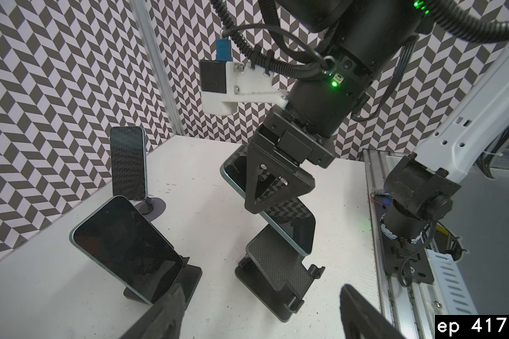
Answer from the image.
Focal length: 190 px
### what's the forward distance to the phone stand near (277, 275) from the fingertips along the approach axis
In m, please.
0.109 m

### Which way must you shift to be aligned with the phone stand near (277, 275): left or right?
right

